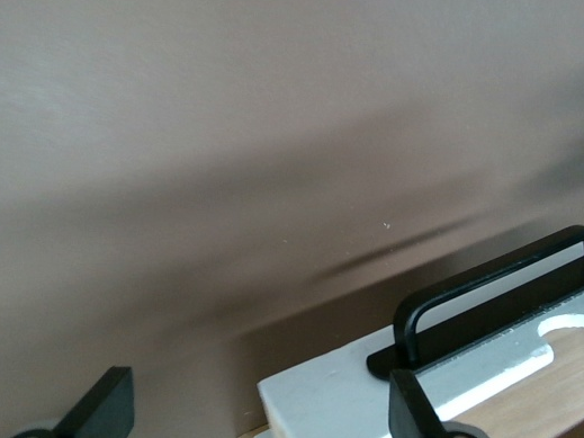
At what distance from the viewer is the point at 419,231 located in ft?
1.400

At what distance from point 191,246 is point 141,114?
10.5 centimetres

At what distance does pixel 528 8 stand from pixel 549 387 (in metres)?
0.362

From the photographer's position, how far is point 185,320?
13.75 inches

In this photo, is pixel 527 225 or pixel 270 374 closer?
pixel 270 374

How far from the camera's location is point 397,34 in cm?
38.3

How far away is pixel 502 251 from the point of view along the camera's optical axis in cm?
47.5

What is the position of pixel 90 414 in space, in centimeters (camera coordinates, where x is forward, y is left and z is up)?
(12.0, 5.6, -5.4)

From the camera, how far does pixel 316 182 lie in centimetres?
37.5

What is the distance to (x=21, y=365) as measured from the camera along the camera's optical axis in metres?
0.306

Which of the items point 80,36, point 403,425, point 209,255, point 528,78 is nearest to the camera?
point 403,425

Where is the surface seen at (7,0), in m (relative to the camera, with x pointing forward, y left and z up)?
(0.270, 0.179, 0.138)

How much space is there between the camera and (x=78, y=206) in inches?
11.99

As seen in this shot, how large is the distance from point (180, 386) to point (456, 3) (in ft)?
1.377

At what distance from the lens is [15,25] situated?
0.274 metres

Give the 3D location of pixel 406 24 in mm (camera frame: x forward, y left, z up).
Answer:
(385, -102, 174)

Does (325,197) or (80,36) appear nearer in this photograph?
(80,36)

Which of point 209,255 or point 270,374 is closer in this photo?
point 209,255

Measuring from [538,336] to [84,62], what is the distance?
33.5 cm

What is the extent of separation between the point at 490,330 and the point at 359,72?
0.764ft

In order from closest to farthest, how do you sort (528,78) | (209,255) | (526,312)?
(526,312) → (209,255) → (528,78)

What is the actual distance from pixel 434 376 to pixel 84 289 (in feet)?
0.798

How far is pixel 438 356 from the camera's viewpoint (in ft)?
0.800
